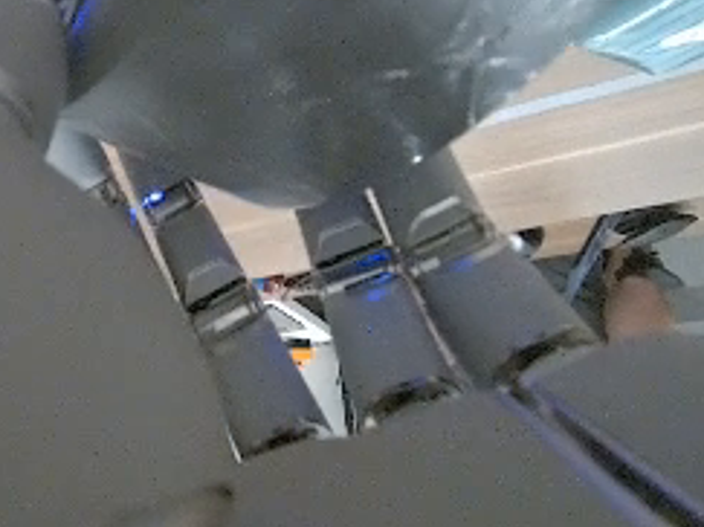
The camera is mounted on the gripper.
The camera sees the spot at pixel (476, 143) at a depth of 50.4 cm.
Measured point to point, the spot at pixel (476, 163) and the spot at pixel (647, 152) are 12.2 cm apart.
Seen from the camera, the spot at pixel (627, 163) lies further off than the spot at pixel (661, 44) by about 27.4 cm.
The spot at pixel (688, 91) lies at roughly 48.6 cm from the camera.
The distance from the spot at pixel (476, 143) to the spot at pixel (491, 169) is 5.5 cm.
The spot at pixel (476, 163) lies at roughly 53.9 cm from the camera.
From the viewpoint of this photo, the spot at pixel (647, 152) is 57.3 cm away.
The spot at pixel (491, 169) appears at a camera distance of 55.4 cm.
